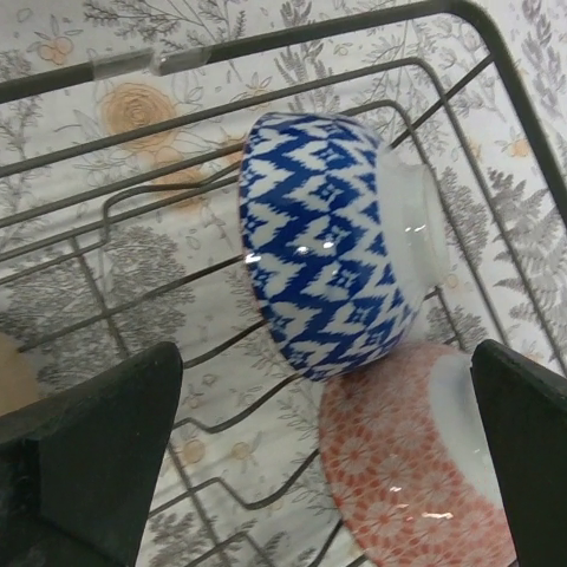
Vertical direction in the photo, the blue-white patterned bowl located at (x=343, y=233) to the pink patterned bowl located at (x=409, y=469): down.
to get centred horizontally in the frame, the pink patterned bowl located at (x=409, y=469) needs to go left.
